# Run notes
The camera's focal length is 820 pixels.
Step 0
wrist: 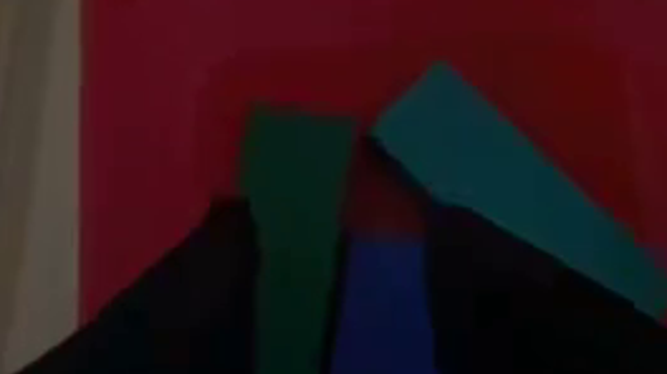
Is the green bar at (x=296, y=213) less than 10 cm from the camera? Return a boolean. false
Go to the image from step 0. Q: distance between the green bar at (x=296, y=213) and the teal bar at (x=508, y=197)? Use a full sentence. Measured in 3D, the distance from the green bar at (x=296, y=213) to the teal bar at (x=508, y=197) is 4.7 cm.
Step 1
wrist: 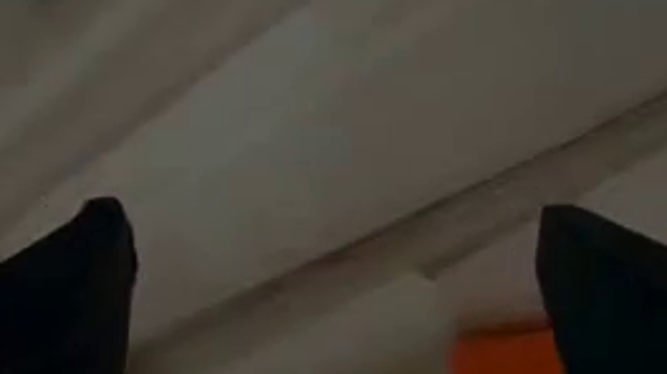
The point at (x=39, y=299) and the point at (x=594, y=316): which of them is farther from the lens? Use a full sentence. Comparing how far the point at (x=39, y=299) and the point at (x=594, y=316) are from the camera, the farther is the point at (x=594, y=316).
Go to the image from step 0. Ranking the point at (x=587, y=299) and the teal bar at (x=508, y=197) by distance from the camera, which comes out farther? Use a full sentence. Comparing how far the point at (x=587, y=299) and the teal bar at (x=508, y=197) are from the camera, the farther is the teal bar at (x=508, y=197).
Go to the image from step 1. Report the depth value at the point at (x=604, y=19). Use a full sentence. The depth of the point at (x=604, y=19) is 14.5 cm.
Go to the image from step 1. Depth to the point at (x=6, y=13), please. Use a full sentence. By my estimate, the point at (x=6, y=13) is 15.4 cm from the camera.
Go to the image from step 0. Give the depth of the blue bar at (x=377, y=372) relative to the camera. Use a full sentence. Measured from the camera, the blue bar at (x=377, y=372) is 17.6 cm away.
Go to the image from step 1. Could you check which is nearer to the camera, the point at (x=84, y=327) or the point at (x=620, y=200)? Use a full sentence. Of the point at (x=84, y=327) and the point at (x=620, y=200), the shallower in depth is the point at (x=84, y=327).
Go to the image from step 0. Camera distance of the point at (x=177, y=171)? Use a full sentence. By my estimate, the point at (x=177, y=171) is 19.3 cm from the camera.
